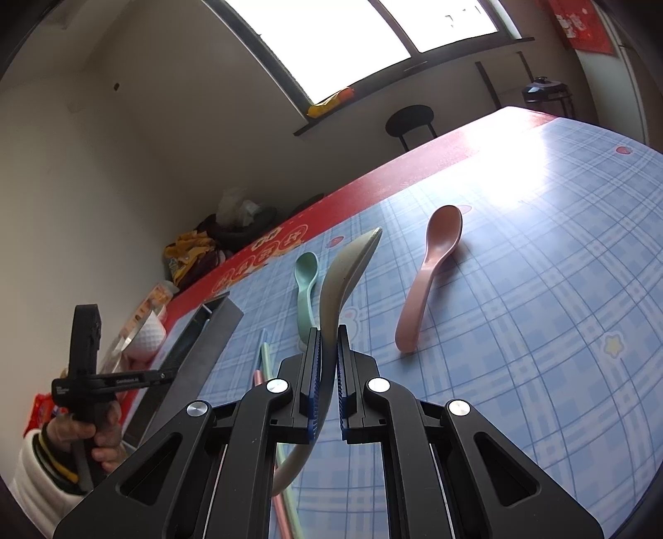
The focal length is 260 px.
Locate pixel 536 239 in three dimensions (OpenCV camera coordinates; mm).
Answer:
(167, -29, 152)

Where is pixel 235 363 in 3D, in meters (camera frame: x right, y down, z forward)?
(-0.108, 0.104, 0.279)

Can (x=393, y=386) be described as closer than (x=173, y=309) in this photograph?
Yes

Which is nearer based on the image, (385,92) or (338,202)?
(338,202)

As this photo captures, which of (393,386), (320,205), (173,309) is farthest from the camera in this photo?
(173,309)

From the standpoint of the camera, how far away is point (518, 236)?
0.549ft

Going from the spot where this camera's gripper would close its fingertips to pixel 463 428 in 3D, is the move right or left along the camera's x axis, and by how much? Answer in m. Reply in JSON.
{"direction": "right", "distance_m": 0.036}

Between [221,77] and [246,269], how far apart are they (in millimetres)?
1155

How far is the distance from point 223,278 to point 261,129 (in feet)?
2.991

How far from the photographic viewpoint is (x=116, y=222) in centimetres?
87.1

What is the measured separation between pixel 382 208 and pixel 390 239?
97 millimetres

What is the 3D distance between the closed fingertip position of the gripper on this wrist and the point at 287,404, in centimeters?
6.0

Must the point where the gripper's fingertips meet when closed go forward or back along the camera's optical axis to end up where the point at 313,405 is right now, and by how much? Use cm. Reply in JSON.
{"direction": "back", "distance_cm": 5.8}

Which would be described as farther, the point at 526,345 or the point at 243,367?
the point at 243,367

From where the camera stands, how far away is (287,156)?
1.190 metres

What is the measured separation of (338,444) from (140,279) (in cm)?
113.8

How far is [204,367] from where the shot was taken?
0.289 metres

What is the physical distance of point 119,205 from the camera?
0.902 meters

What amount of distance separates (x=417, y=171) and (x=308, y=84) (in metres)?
1.115

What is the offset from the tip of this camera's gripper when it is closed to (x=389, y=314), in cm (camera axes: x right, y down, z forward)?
(4.9, -0.5, 7.1)

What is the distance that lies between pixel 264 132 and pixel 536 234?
1.287 meters

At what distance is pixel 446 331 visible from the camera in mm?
156

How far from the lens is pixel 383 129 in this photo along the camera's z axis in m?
1.078

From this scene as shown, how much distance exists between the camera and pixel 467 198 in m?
0.250

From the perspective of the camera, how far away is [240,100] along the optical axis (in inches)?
40.51

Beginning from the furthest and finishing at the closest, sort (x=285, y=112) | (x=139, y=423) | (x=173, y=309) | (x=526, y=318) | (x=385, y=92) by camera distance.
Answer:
(x=285, y=112) → (x=385, y=92) → (x=173, y=309) → (x=139, y=423) → (x=526, y=318)

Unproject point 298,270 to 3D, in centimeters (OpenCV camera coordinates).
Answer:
(-3.5, -0.7, 32.7)
